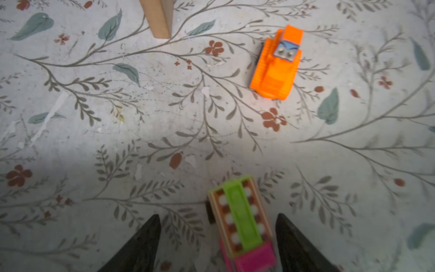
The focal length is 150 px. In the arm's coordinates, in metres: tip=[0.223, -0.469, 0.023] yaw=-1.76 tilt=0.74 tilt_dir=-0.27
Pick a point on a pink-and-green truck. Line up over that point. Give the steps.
Pink-and-green truck: pixel (240, 221)
Going straight down, the gripper lands at: (216, 224)
Error right in the picture: about 0.009 m
Error up in the picture: about 0.007 m
Picture right, in the arm's axes = (cos(yaw), sin(yaw)) = (cos(-1.76), sin(-1.76)) = (-0.188, -0.982)
Picture up, in the arm's axes = (-sin(yaw), cos(yaw)) = (0.982, -0.188)
Move = error right * picture right + error up * picture up = 0.009 * (-0.188, -0.982) + 0.007 * (0.982, -0.188) = (0.005, -0.010) m
Target = tip + move = (0.223, -0.469) + (0.005, -0.010) = (0.228, -0.479) m
Length of the move = sqrt(0.005^2 + (-0.010)^2) = 0.011 m
Lined up already (within 0.02 m)? 0.011 < 0.02, so yes
